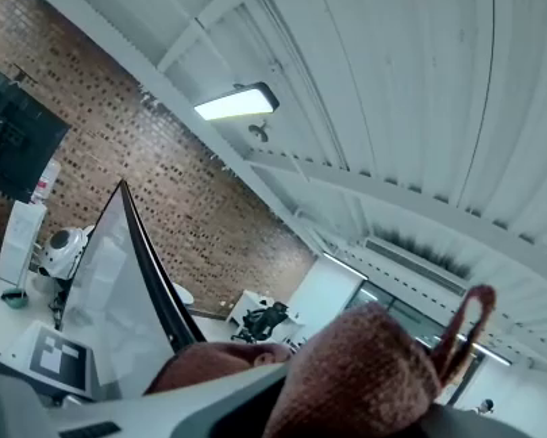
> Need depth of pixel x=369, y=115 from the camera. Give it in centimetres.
Roughly 124.7 centimetres
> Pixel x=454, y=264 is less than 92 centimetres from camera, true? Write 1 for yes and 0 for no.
0
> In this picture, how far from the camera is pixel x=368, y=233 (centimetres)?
Roughly 287.8 centimetres
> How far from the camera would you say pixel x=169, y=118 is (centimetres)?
Roughly 232.2 centimetres
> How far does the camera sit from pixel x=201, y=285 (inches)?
Roughly 131.4 inches
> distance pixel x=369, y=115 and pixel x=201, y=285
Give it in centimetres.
Roughly 333.3 centimetres
